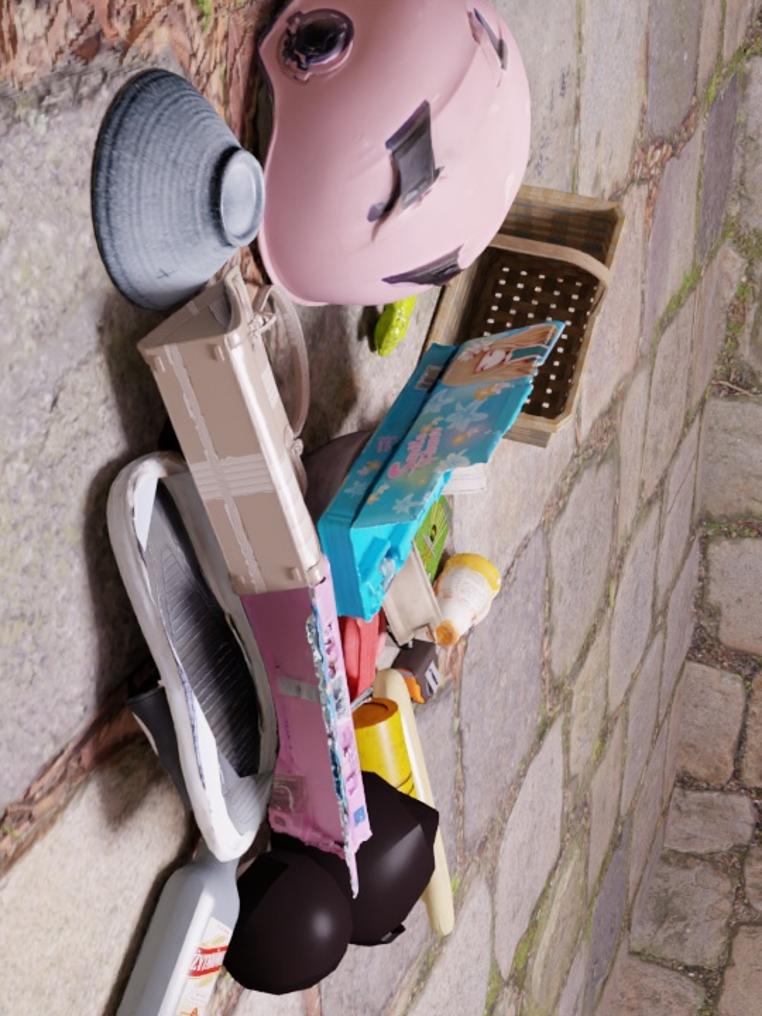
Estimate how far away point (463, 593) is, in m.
1.290
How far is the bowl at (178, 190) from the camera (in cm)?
74.9
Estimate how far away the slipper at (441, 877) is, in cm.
122.2
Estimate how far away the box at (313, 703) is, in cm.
88.0
